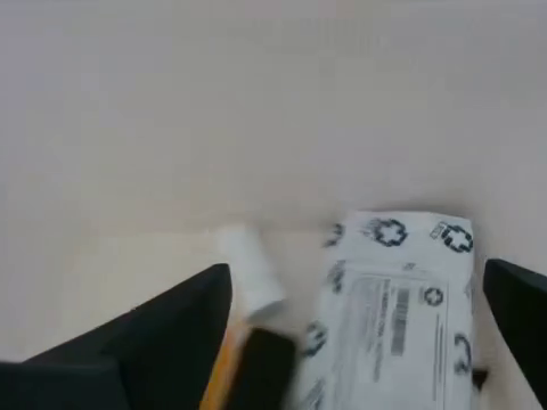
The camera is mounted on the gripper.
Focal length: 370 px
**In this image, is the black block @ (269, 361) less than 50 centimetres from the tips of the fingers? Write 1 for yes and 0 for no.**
1

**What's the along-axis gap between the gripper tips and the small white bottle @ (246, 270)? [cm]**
20.5 centimetres

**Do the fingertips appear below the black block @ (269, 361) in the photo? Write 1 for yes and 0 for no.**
0

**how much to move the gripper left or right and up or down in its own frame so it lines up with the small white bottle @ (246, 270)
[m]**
0.080 metres to the left / 0.115 metres down

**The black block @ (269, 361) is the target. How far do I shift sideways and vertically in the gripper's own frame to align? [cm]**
5.2 centimetres to the left / 16.3 centimetres down

